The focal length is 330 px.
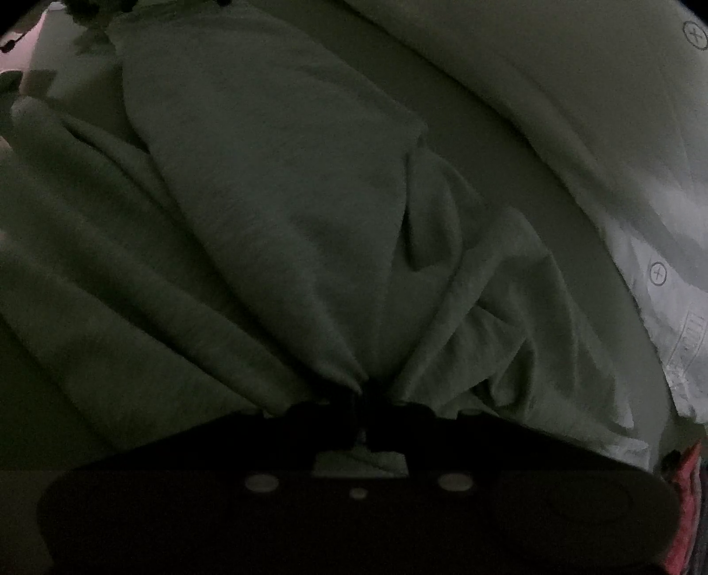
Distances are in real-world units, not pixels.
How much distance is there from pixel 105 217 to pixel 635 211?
1.623ft

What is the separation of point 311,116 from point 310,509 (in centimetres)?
20.8

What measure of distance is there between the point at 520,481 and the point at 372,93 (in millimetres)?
244

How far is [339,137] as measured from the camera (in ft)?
0.606

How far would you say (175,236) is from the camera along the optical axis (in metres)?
0.139

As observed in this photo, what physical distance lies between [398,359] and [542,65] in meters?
0.358

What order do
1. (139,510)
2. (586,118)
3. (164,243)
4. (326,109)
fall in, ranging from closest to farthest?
(139,510) < (164,243) < (326,109) < (586,118)

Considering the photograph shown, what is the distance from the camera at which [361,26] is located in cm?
28.9

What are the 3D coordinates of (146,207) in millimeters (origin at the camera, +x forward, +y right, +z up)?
(135, -109, 51)

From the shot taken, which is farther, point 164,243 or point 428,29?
point 428,29

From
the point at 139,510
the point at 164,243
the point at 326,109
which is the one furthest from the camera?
the point at 326,109

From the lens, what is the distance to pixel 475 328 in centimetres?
16.5

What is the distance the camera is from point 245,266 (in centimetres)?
13.5

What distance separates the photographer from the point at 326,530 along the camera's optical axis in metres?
0.043

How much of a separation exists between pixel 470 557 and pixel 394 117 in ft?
0.789

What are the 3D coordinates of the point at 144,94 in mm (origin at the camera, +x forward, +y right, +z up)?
(141, -137, 135)

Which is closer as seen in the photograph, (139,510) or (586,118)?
(139,510)

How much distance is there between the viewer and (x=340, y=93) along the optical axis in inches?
7.72

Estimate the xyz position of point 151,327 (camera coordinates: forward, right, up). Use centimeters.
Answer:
(12.1, -9.1, -0.9)

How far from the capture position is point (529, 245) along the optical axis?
19.1 cm

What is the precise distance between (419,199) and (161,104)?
172mm

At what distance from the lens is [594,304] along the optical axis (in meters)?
0.290

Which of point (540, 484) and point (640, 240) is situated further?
point (640, 240)
